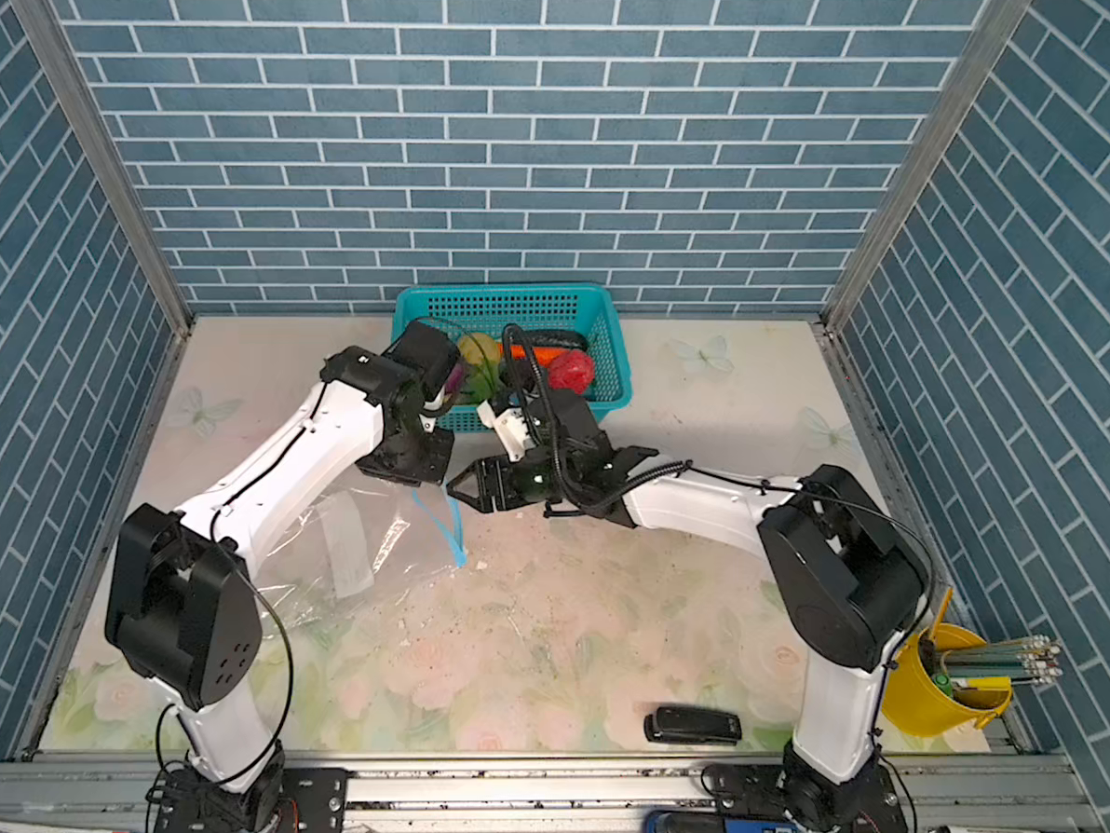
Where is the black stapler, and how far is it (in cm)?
(700, 723), 78.4 cm
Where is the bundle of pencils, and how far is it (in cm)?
(1024, 659), 69.4 cm
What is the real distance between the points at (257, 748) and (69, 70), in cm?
85.5
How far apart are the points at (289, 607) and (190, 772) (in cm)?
23.8
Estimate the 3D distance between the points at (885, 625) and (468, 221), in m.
0.801
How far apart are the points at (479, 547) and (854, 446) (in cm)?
60.7
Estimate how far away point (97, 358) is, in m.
1.007
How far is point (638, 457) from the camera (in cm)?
71.8
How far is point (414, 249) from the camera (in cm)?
116.4
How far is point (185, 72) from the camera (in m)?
0.918
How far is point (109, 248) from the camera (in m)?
1.049
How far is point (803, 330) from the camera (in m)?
1.234
